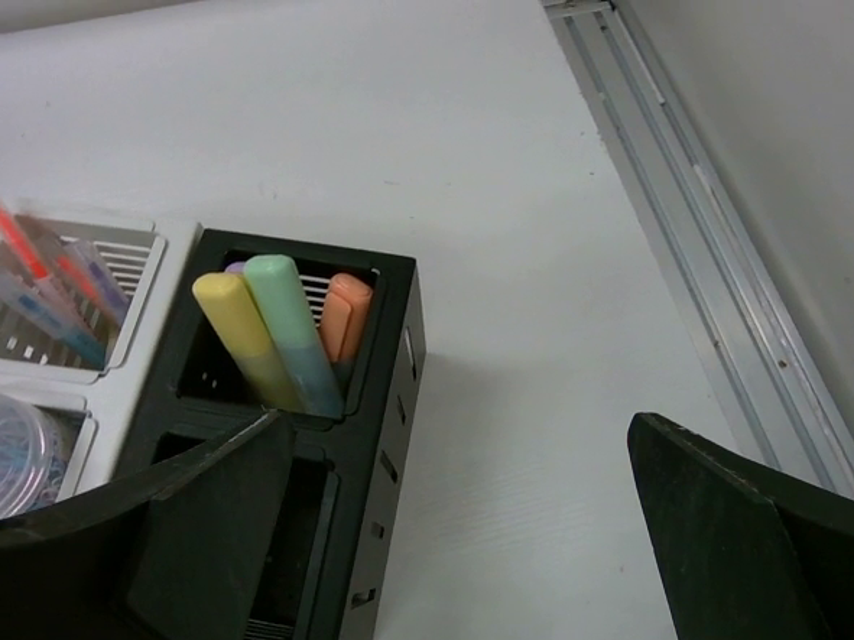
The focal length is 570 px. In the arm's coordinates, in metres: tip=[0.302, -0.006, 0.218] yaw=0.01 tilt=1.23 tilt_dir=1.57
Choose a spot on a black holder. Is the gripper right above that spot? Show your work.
Black holder: pixel (320, 591)
Going straight down, the gripper lands at: (457, 508)
Error right in the picture ~ -0.053 m
Error up in the picture ~ -0.044 m
Picture right, in the arm's axes = (cos(yaw), sin(yaw)) = (cos(0.01), sin(0.01)) = (1.000, 0.010)
Picture up, in the arm's axes = (-sin(yaw), cos(yaw)) = (-0.010, 1.000)
Move = error right * picture right + error up * picture up = -0.053 * (1.000, 0.010) + (-0.044) * (-0.010, 1.000) = (-0.053, -0.045) m
Goal = tip + move = (0.302, -0.006) + (-0.053, -0.045) = (0.249, -0.051) m
Length of the move = sqrt((-0.053)**2 + (-0.045)**2) = 0.070 m
Lined up (within 0.02 m)? 0.070 >= 0.02, so no
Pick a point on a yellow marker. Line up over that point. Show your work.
Yellow marker: pixel (223, 295)
Going straight down, the gripper lands at: (457, 508)
Error right in the picture ~ -0.101 m
Error up in the picture ~ 0.074 m
Picture right, in the arm's axes = (cos(yaw), sin(yaw)) = (cos(0.01), sin(0.01)) = (1.000, 0.010)
Picture up, in the arm's axes = (-sin(yaw), cos(yaw)) = (-0.010, 1.000)
Move = error right * picture right + error up * picture up = -0.101 * (1.000, 0.010) + 0.074 * (-0.010, 1.000) = (-0.102, 0.073) m
Goal = tip + move = (0.302, -0.006) + (-0.102, 0.073) = (0.200, 0.067) m
Length of the move = sqrt((-0.102)**2 + 0.073**2) = 0.125 m
Lined up before moving (within 0.02 m)? 0.125 >= 0.02, so no
